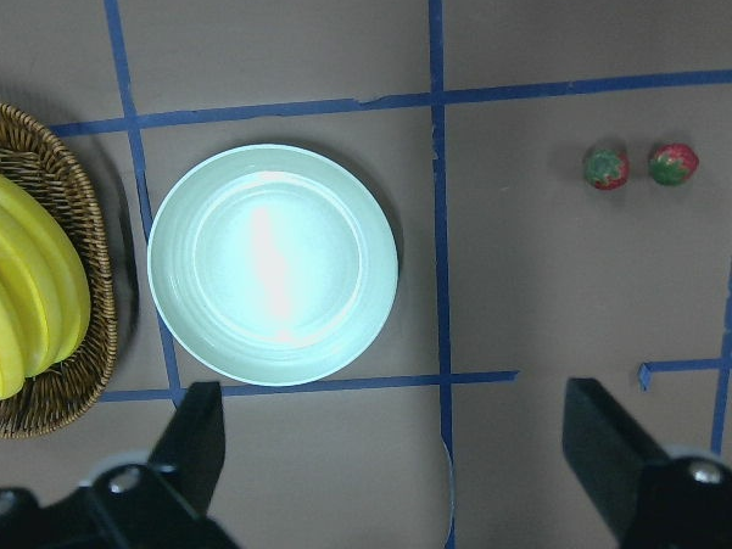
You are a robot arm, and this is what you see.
Is the tool tip left of the strawberry at 674,162? -> yes
Tell me how much farther the gripper must advance to line up with the strawberry at 674,162. -> approx. 0.28 meters
Does pointing the jaws straight at the strawberry at 674,162 require an upward or a downward shift in the gripper camera image? -> up
